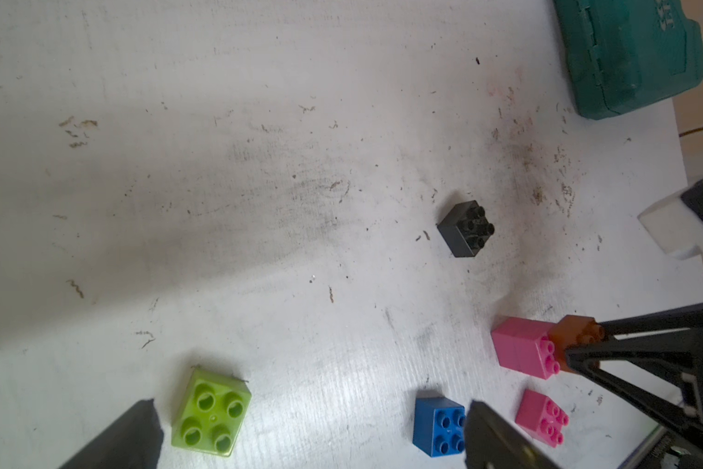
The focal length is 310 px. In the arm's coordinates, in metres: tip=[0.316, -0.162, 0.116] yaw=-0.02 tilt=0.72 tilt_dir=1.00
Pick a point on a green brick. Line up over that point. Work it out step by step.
Green brick: pixel (212, 412)
Where the gripper would land: (240, 352)
Offset right in the picture ~ -0.018 m
Offset up in the picture ~ -0.023 m
Picture right, in the arm's axes = (cos(yaw), sin(yaw)) = (cos(-0.02), sin(-0.02)) = (1.000, -0.020)
Picture up, in the arm's axes = (-sin(yaw), cos(yaw)) = (0.020, 1.000)
Move = offset right * picture right + offset up * picture up = -0.018 * (1.000, -0.020) + (-0.023) * (0.020, 1.000) = (-0.018, -0.023) m
New position = tip + move = (0.316, -0.162) + (-0.018, -0.023) = (0.298, -0.185) m
Distance to move = sqrt((-0.018)**2 + (-0.023)**2) = 0.029 m
Already lined up (within 0.02 m)? 0.029 >= 0.02, so no
